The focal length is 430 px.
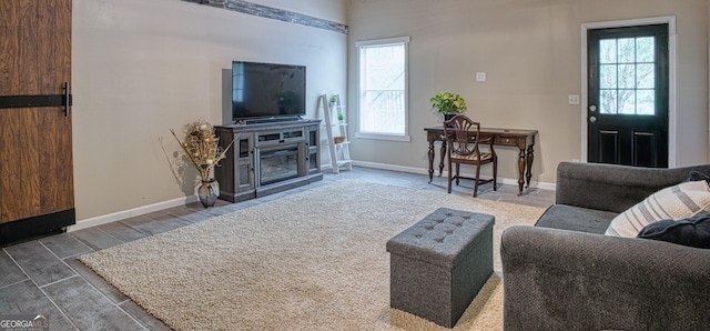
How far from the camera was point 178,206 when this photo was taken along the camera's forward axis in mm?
4855

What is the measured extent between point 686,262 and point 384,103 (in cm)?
595

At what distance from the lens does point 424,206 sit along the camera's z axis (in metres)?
4.75

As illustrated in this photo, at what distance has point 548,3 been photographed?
5402mm

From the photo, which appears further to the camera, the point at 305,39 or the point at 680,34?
the point at 305,39

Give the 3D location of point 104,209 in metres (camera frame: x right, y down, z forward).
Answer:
(-2.46, 0.43, 4.21)

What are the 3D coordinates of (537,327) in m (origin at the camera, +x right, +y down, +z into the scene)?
(0.70, 0.62, 1.64)

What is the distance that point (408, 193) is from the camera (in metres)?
5.34

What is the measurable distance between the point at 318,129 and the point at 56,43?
3.31 meters

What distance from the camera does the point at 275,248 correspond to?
3.45 metres

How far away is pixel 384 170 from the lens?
709cm

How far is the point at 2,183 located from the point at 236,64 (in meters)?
2.57

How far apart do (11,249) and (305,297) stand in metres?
2.62

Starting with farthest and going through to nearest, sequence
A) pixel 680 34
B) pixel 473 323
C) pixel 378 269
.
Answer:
pixel 680 34, pixel 378 269, pixel 473 323

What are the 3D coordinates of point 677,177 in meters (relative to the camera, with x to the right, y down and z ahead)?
(1.90, 0.07, 2.53)

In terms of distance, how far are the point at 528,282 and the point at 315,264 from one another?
1767 mm

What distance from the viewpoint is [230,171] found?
16.5 ft

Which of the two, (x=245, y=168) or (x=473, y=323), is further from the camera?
(x=245, y=168)

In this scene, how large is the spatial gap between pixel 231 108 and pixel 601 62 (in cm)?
454

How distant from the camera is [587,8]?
16.9 feet

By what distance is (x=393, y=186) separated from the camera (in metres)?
5.80

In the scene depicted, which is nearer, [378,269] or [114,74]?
[378,269]

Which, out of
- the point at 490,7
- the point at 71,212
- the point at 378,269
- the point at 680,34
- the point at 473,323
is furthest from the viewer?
the point at 490,7
